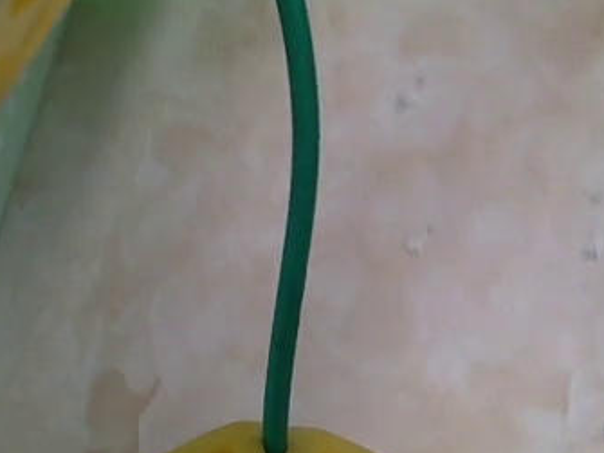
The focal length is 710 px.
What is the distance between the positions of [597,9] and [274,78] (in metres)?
0.113

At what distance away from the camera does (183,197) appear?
0.877 feet

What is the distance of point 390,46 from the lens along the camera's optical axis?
0.832ft

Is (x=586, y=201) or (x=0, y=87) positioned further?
(x=586, y=201)

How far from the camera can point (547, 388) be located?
0.221 metres

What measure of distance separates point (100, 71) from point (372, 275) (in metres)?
0.141

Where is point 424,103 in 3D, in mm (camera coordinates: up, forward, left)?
(43, 247, -42)

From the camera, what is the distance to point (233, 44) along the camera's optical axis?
27.2 cm

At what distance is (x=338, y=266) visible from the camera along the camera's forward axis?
9.68 inches

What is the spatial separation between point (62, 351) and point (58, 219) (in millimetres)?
52

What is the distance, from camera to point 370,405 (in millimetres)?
236

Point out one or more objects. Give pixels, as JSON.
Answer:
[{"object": "thin green cable", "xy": [302, 129]}]

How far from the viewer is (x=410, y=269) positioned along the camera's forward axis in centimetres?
23.9

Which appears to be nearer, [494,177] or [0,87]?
[0,87]

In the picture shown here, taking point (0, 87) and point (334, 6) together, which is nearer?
point (0, 87)

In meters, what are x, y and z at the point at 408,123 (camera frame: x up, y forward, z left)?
(0.036, 0.247, -0.037)

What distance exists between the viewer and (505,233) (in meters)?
0.232

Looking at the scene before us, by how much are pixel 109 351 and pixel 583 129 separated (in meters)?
0.184
